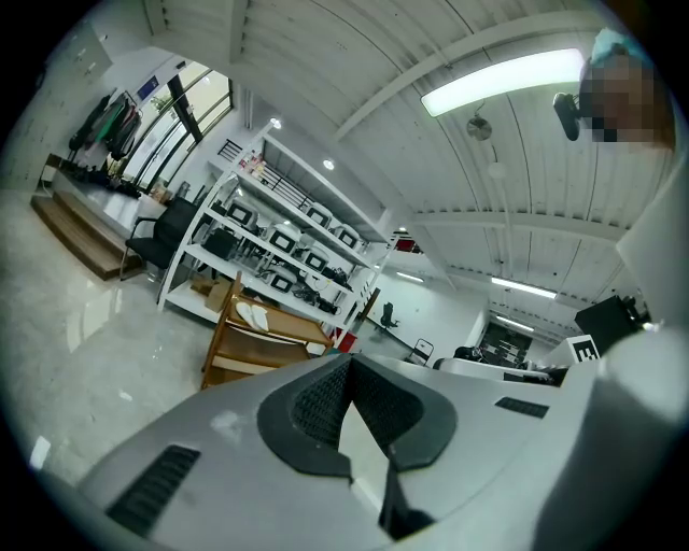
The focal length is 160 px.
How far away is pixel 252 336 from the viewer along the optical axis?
0.94 meters

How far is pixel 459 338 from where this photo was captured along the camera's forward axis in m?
3.90

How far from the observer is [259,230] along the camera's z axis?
1610 millimetres

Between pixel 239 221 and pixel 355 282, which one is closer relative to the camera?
pixel 239 221

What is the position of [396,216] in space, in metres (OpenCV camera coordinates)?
(0.841, -1.033, 2.701)

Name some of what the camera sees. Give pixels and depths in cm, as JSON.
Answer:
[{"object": "slippers", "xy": [254, 314], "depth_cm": 73.5}]

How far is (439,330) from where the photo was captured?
14.278ft

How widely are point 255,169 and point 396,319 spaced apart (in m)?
5.56

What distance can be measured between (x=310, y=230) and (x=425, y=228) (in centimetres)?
240.9

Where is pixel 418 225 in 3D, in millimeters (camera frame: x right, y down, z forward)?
(1366, -989, 2985)

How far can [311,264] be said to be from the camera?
5.883 feet

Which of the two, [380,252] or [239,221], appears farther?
[380,252]

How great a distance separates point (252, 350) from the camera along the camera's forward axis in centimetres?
82.7

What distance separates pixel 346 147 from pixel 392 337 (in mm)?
5311

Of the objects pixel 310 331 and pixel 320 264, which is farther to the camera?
pixel 320 264

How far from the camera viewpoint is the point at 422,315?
4.95 metres

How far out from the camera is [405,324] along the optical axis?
5.19 m

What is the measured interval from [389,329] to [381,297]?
1310 millimetres
